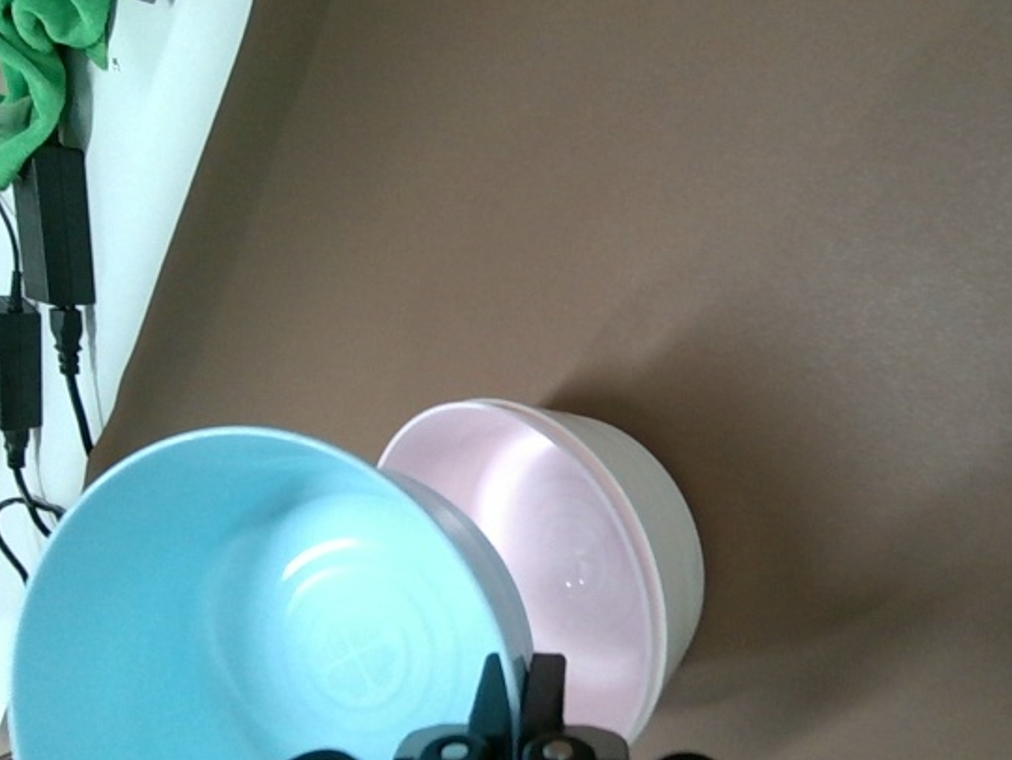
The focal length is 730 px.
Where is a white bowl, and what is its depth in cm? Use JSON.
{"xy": [665, 526], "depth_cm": 21.2}
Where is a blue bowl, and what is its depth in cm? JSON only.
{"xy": [255, 620], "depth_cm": 19.8}
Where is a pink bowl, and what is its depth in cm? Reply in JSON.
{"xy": [543, 526], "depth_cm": 26.5}
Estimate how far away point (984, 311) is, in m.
0.182
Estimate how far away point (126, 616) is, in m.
0.182
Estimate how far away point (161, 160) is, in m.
0.433
